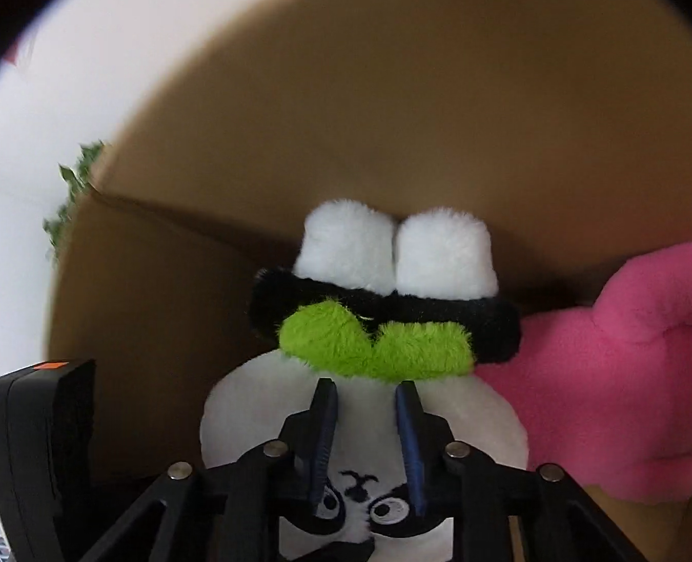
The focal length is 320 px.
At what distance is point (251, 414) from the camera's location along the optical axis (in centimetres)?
11.0

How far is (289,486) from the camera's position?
0.215ft

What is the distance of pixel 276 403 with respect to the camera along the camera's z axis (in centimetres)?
11.0

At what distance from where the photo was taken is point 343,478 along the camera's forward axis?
9.6cm

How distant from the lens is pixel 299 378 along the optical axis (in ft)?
0.384

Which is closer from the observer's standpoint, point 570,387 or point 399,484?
point 399,484

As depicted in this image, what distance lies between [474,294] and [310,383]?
0.079 meters

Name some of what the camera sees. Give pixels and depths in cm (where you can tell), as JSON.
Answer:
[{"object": "cardboard box", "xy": [413, 105]}, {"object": "panda plush", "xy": [362, 412], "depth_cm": 10.5}]

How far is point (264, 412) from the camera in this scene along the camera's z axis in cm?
10.9

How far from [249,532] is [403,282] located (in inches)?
4.46

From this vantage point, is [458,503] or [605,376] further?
[605,376]

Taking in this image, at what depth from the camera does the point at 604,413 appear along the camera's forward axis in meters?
0.126

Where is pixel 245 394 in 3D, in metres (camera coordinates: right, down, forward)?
(-0.041, 0.045, 0.115)

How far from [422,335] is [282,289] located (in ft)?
0.212

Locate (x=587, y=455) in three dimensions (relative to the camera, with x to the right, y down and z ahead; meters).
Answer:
(0.147, 0.104, 0.127)

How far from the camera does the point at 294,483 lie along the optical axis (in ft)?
0.217

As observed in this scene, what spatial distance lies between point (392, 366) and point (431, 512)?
6.6 cm

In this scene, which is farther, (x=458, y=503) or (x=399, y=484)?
(x=399, y=484)
